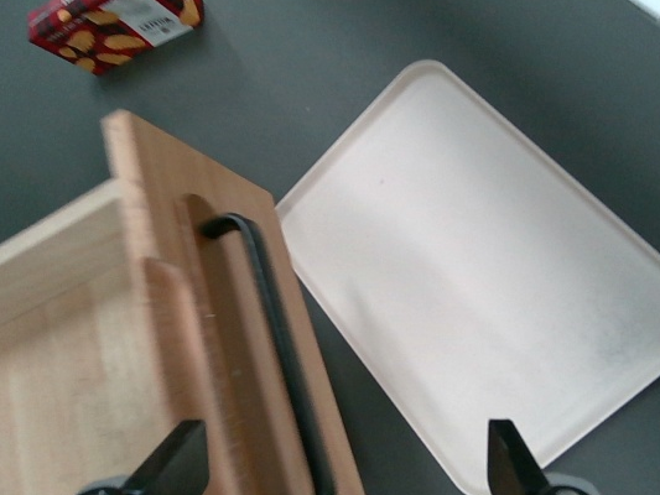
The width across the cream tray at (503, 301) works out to 27.0 cm.
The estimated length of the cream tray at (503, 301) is 38.1 cm.
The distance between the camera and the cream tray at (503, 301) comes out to 44.7 cm.
